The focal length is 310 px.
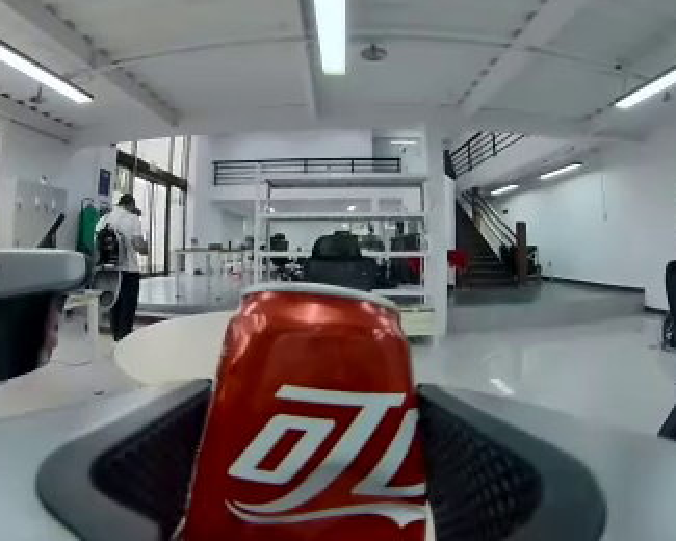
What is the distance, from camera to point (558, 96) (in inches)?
117.39

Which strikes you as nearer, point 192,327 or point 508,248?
point 192,327

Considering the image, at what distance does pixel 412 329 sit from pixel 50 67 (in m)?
4.66

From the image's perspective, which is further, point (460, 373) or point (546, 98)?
point (546, 98)

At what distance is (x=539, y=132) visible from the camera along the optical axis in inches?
138.78

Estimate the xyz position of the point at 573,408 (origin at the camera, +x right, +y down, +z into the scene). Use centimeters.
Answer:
(155.2, 94.7, 177.3)

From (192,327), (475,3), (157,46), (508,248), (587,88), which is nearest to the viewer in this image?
(192,327)

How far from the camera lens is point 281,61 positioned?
101.09 inches

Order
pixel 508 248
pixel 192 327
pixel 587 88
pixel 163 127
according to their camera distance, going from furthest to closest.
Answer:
1. pixel 508 248
2. pixel 163 127
3. pixel 587 88
4. pixel 192 327

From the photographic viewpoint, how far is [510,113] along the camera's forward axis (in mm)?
3491

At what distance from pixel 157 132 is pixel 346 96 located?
262.6 cm

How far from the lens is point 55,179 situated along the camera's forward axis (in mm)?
3536

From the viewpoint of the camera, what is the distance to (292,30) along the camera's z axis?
1.90 meters

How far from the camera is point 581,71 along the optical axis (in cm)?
239.8

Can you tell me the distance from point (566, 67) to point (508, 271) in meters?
3.48

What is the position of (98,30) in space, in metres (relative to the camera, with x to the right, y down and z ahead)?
(-1.970, -1.938, 1.726)

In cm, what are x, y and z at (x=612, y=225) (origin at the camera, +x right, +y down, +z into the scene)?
(431.8, -58.6, 405.1)

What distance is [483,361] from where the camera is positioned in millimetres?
2795

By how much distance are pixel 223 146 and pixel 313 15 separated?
373.2cm

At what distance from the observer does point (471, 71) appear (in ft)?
8.90

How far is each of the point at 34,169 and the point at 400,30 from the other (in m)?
4.93

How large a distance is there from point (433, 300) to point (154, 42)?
388.1cm

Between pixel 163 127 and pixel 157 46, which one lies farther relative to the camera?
pixel 163 127
